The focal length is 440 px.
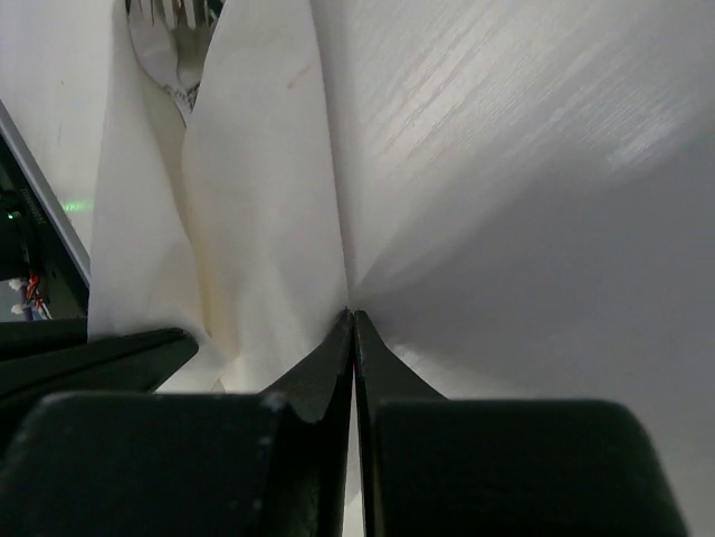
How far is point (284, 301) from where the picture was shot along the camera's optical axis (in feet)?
0.502

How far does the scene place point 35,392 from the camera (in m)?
0.092

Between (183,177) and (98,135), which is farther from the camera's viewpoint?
(98,135)

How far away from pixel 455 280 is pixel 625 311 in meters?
0.042

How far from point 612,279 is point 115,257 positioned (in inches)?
4.91

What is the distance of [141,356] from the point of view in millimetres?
110

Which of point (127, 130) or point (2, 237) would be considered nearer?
point (127, 130)

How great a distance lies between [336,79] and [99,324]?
9.3cm

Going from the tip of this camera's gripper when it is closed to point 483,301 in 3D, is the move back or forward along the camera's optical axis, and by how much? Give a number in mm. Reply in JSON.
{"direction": "back", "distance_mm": 29}

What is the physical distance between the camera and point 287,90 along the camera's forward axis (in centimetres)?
12.9

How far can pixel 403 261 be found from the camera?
5.23 inches

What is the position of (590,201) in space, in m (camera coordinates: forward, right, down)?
(0.097, 0.052, -0.015)

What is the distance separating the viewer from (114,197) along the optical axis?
126mm

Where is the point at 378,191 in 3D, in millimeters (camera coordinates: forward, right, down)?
(131, 6, -23)

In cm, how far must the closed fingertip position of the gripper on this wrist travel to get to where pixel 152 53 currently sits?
11.5

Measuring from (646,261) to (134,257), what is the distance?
0.127 m

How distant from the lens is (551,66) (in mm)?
94

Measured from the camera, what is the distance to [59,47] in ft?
0.769

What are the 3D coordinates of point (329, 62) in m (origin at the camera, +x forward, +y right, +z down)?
(0.129, -0.009, -0.061)

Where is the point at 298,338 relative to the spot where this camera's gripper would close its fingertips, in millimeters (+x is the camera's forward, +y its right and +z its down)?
(6, -19, 7)

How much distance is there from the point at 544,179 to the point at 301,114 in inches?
2.78

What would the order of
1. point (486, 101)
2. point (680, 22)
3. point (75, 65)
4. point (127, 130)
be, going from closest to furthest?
point (680, 22) < point (486, 101) < point (127, 130) < point (75, 65)

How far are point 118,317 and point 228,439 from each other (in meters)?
0.096

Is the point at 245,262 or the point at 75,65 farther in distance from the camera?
the point at 75,65

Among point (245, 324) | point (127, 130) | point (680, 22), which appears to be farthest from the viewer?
point (245, 324)

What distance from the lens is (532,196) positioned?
104mm

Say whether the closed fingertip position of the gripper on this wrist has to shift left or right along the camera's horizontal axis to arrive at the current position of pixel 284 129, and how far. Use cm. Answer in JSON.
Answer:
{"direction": "left", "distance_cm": 2.0}
